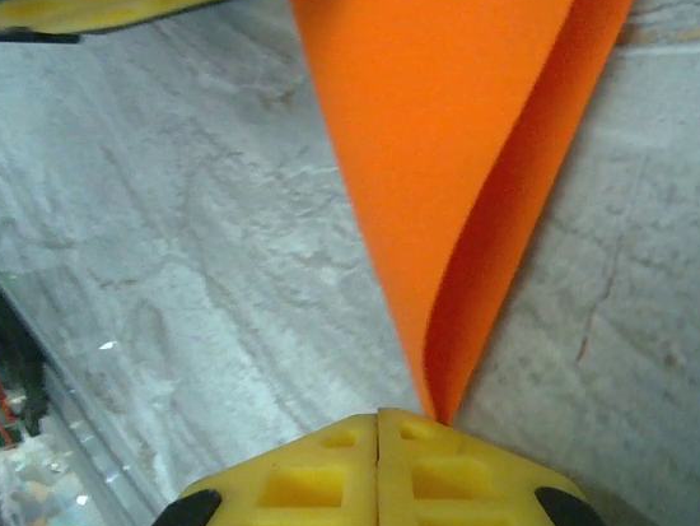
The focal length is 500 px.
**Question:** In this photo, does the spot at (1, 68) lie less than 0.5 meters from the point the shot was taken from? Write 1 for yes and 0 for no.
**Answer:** 1

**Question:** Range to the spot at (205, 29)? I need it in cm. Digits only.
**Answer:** 12

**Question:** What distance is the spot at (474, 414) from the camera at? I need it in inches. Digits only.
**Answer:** 4

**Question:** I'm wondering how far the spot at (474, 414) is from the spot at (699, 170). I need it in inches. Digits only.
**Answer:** 2

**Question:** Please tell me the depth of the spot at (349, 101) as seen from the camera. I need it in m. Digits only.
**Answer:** 0.09

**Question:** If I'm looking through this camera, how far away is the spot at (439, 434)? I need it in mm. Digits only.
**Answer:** 80

